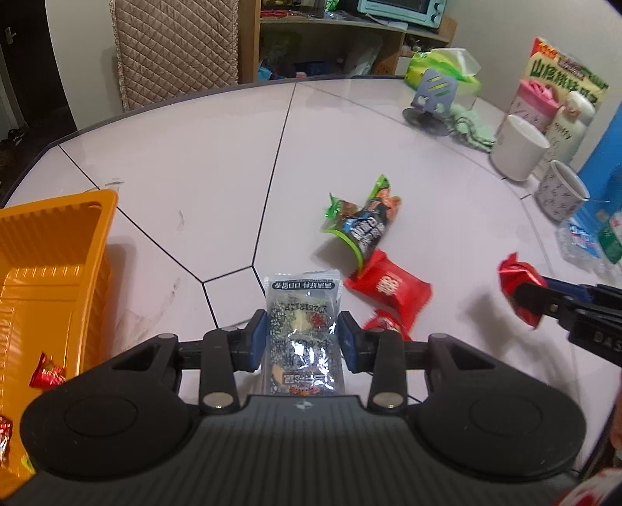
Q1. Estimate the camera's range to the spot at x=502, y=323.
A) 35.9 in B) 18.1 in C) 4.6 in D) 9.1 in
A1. D

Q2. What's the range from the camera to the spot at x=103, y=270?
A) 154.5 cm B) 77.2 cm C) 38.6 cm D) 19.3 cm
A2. D

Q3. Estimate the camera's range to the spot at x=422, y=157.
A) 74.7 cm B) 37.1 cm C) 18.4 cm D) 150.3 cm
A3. B

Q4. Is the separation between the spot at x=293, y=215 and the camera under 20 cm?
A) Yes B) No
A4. B

